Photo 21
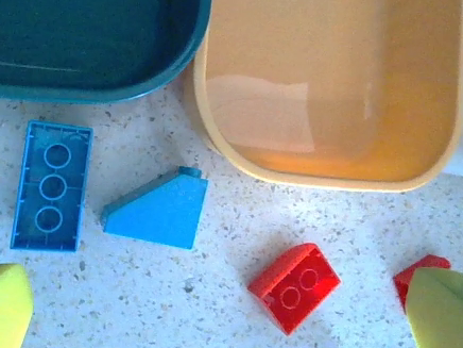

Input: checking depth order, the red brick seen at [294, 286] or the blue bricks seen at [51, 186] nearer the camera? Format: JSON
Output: {"result": "blue bricks"}
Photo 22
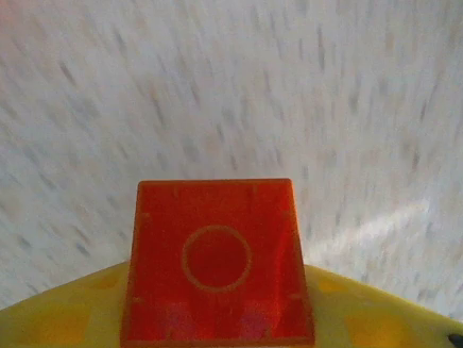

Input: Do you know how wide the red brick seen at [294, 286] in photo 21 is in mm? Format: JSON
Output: {"result_mm": 47}
